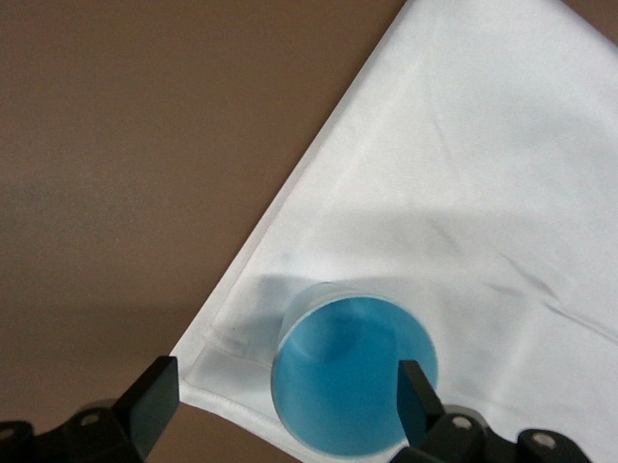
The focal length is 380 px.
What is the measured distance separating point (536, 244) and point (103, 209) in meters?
0.30

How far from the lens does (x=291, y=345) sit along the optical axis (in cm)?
24.1

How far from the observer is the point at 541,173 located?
10.53 inches

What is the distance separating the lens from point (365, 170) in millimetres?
250

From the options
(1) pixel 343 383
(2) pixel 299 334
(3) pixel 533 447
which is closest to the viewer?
(3) pixel 533 447

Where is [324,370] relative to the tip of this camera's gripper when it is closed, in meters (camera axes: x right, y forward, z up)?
(0.018, 0.071, -0.023)

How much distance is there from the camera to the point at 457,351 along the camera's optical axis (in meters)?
0.26

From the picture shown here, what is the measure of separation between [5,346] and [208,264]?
13.1cm

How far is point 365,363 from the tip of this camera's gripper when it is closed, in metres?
0.08

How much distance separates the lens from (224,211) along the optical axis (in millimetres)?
241

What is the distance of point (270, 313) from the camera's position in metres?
0.24

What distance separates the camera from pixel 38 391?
0.23m

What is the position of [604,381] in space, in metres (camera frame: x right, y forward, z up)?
(0.222, 0.281, -0.111)

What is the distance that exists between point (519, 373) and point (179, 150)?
0.934 feet

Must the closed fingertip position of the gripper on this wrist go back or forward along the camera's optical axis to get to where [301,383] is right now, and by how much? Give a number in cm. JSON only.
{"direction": "forward", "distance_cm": 5.3}

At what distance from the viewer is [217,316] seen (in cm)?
23.8

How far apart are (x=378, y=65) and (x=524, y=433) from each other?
0.732 feet

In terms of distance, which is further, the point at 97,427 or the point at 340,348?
the point at 340,348

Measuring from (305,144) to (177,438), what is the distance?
0.21m

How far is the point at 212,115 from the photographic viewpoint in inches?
9.34

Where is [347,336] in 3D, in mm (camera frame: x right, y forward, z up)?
(23, 245, -66)

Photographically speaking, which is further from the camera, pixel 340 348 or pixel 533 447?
pixel 340 348

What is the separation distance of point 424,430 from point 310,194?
0.16m

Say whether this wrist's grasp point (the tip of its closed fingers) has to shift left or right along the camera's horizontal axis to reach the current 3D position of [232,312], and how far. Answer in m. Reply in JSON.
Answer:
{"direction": "left", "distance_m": 0.041}

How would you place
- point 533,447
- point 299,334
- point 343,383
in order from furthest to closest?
point 299,334, point 343,383, point 533,447

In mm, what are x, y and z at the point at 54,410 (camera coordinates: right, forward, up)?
(-161, 232, -109)

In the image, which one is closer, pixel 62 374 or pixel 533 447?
pixel 533 447
